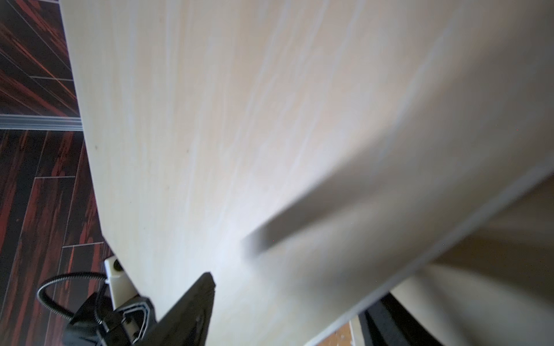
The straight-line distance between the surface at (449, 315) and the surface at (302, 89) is 0.105 m.
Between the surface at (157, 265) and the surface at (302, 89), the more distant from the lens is the surface at (157, 265).
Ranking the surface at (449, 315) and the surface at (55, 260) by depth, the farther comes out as the surface at (55, 260).
